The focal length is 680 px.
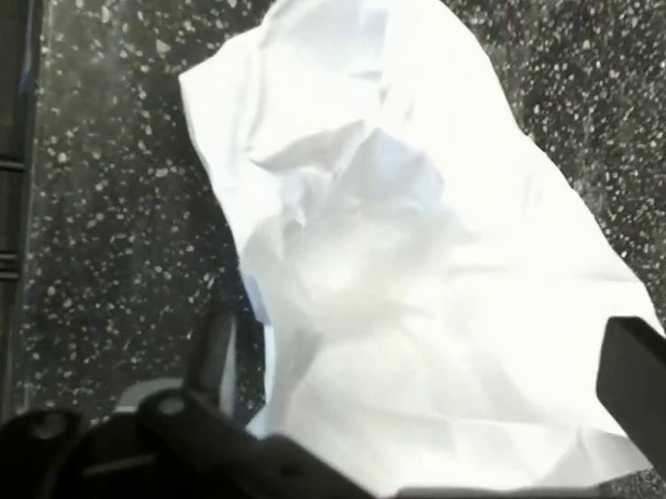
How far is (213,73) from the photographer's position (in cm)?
19.5

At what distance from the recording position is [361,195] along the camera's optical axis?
0.214 meters

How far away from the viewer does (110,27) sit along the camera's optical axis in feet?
0.631

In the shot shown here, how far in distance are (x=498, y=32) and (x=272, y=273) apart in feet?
0.410

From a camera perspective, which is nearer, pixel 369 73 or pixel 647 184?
pixel 369 73

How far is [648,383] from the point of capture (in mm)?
143

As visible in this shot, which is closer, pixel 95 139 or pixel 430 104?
pixel 95 139

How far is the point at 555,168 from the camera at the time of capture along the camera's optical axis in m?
0.255

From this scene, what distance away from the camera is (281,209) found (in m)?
0.202

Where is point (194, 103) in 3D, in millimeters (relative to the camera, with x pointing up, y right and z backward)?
(42, -40, -195)

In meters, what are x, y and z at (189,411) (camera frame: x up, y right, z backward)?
(-0.027, -0.024, -0.112)

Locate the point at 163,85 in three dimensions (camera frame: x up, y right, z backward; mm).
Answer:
(49, -51, -201)

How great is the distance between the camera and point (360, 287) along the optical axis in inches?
8.68

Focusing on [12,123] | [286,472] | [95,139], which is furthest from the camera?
[12,123]

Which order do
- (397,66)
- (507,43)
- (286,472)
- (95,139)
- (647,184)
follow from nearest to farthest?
1. (286,472)
2. (95,139)
3. (397,66)
4. (507,43)
5. (647,184)

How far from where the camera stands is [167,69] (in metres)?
0.201

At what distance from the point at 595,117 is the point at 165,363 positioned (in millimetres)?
191

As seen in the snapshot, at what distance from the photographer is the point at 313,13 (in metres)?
0.198

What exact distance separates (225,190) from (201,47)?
0.046m

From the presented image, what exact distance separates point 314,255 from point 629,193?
154 mm

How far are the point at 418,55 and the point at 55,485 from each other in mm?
174

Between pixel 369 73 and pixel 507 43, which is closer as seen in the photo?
pixel 369 73

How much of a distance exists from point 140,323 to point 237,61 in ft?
0.281
